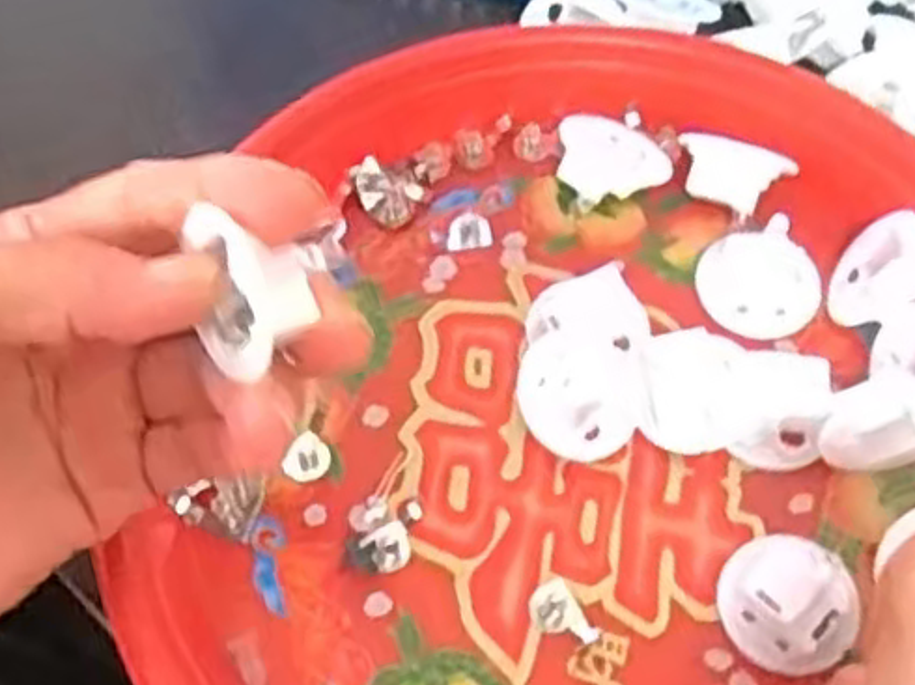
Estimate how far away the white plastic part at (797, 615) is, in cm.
27.8
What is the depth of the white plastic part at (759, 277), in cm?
31.7
